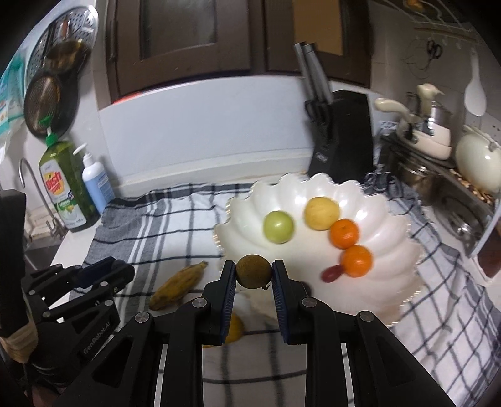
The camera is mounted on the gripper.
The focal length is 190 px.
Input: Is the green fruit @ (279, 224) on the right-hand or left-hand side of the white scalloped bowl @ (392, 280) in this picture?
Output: left
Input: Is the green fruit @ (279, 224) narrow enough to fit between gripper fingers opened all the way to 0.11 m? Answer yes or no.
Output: Yes
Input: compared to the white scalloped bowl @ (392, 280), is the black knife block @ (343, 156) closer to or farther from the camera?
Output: farther
